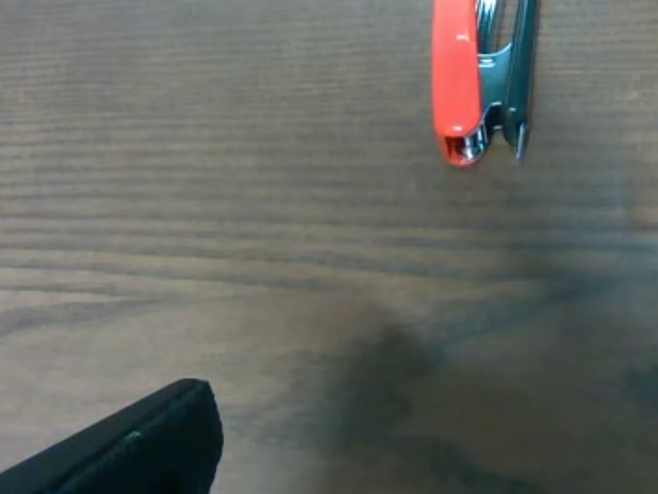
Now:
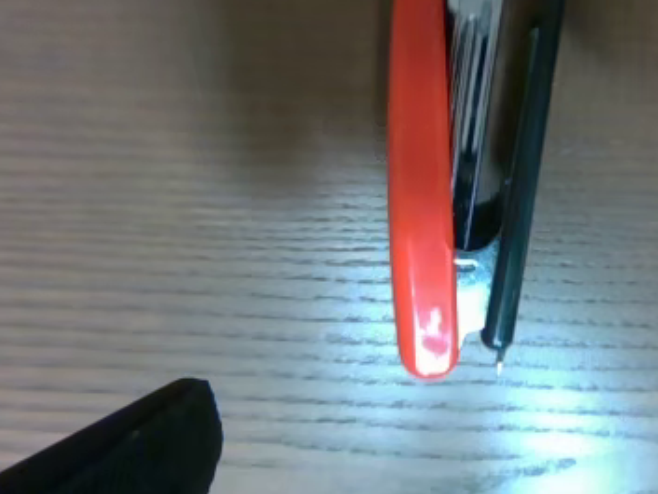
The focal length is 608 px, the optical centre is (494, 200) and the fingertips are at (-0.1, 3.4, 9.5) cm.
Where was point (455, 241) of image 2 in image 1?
[478, 45]
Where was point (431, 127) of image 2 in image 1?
out of view
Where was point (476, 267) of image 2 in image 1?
[494, 62]
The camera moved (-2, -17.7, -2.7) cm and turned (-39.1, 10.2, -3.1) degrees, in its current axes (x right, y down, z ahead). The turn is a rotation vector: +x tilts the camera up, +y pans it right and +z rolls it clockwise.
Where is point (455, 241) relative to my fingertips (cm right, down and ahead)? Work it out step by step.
Same point in image 1: (478, 45)
Lens distortion: small
Without the rotation = (478, 45) rotated by (39.1, -10.2, 3.1) degrees = (347, -643)
Shift in y = -643 - 241 = -884 px
Pixels from centre = -643 - 200 = -843 px
Depth = (focal length · move down - pixels from centre · move ahead) / shift = (608 · (-17.7) - (-843) · (-2.7)) / (-884) = (-10761.6 - 2276.1) / (-884) = -13037.7 / (-884) = 14.7 cm
Right of the camera = (x - centre x) · depth / focal length = (455 - 494) · 14.7 / 608 = -0.9 cm
Down from the camera = (y - centre y) · depth / focal length = (241 - 200) · 14.7 / 608 = 1.0 cm
From the fingertips = (right, down, depth) - fingertips = (-0.9, 1.0, 14.7) - (-0.1, 3.4, 9.5) = (-0.8, -2.4, 5.2) cm
Between the fingers? no
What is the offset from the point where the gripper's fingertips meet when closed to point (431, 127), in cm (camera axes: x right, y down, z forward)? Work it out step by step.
Same point in image 1: out of view, so can't triangulate
Depth ≈ 13.6 cm
Right of the camera = (x - centre x) · depth / focal length = (431 - 494) · 13.6 / 608 = -1.4 cm
Down from the camera = (y - centre y) · depth / focal length = (127 - 200) · 13.6 / 608 = -1.6 cm
From the fingertips = (right, down, depth) - fingertips = (-1.4, -1.6, 13.6) - (-0.1, 3.4, 9.5) = (-1.3, -5.0, 4.1) cm
Between the fingers? no
